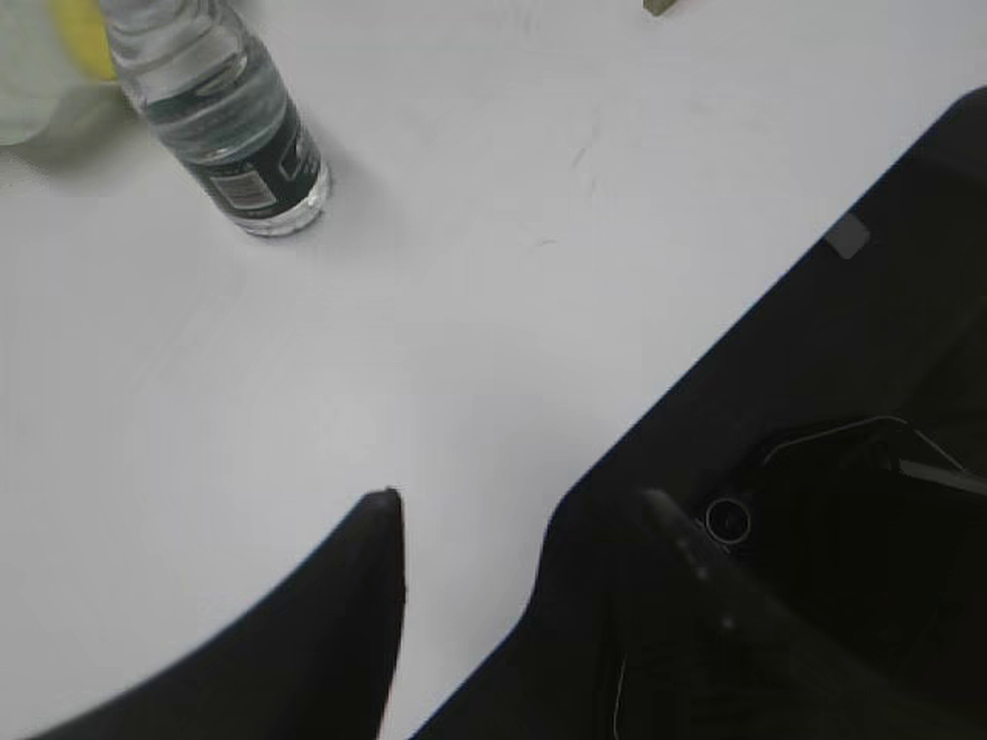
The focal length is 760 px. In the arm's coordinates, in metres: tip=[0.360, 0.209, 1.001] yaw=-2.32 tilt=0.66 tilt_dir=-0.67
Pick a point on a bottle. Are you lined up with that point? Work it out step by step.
Bottle: pixel (204, 80)
Spot straight below the gripper: (533, 568)
Offset right in the picture ≈ -0.122 m
Offset up in the picture ≈ 0.175 m
Picture right, in the arm's axes = (cos(yaw), sin(yaw)) = (cos(-2.32), sin(-2.32)) = (-0.681, -0.732)
Picture up, in the arm's axes = (-sin(yaw), cos(yaw)) = (0.732, -0.681)
Move = offset right * picture right + offset up * picture up = -0.122 * (-0.681, -0.732) + 0.175 * (0.732, -0.681) = (0.211, -0.030) m
Target = tip + move = (0.360, 0.209) + (0.211, -0.030) = (0.571, 0.179) m
Distance to move = sqrt(0.211^2 + (-0.030)^2) = 0.213 m
Lined up (within 0.02 m)? 0.213 >= 0.02, so no
